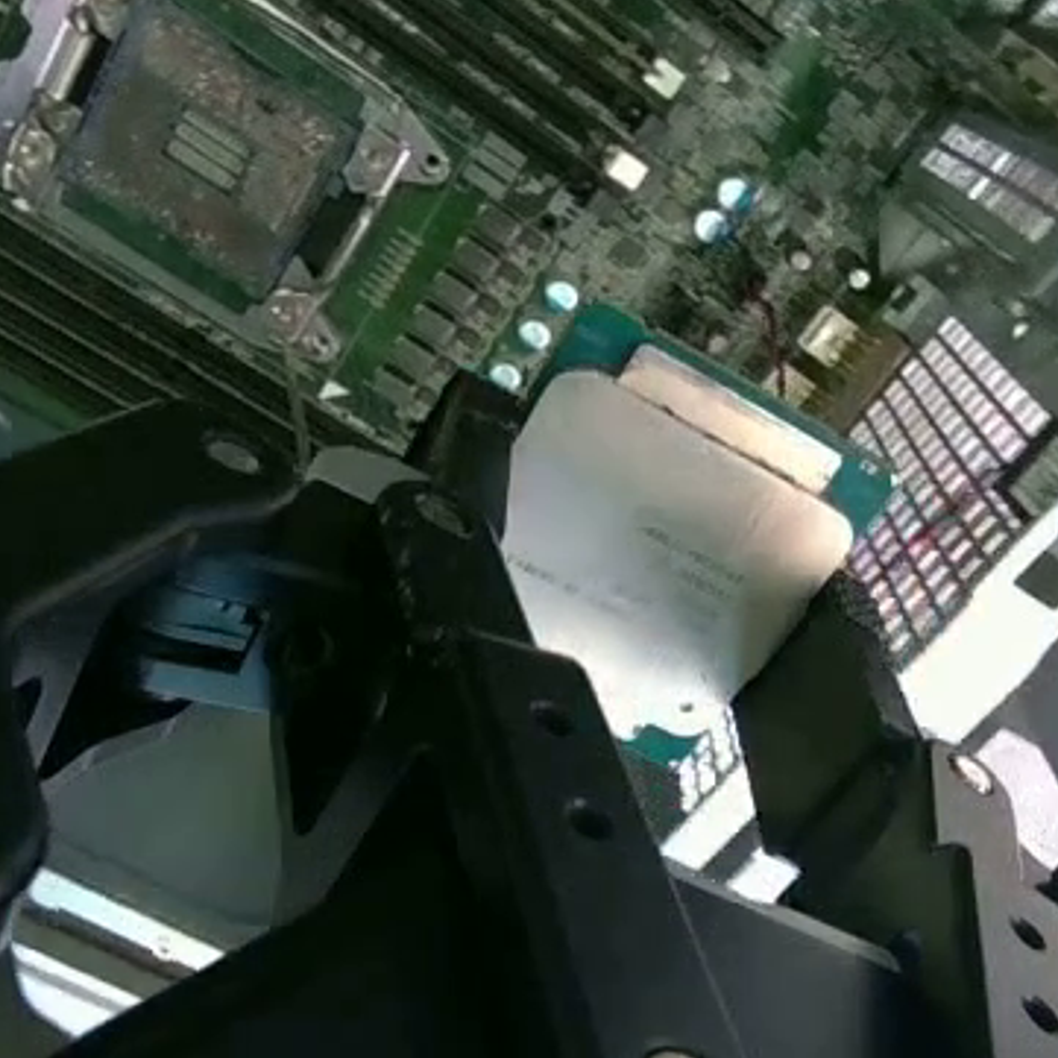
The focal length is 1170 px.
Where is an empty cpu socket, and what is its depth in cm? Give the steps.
Position in the image: (209, 142)
Edge pixels: (121, 271), (281, 21)
Span in the image = √((281 − 121)² + (271 − 21)²) = 297 px
Actual span ≈ 7.6 cm
Distance = focal length × actual span ÷ span in the image = 1170 × 7.6 ÷ 297 = 29.9 cm
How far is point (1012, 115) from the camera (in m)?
0.235
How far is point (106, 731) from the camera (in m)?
0.099
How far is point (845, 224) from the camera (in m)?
0.296
